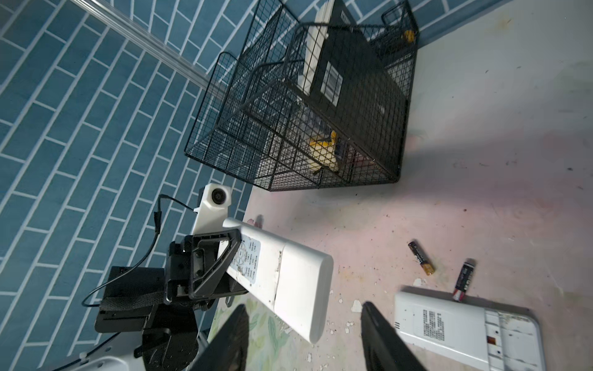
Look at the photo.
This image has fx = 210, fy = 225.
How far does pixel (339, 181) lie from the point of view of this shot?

439mm

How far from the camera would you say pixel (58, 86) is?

493mm

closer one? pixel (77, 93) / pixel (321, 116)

pixel (321, 116)

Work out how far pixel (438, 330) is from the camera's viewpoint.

235mm

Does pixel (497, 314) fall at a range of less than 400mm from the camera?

yep

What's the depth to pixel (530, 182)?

233mm

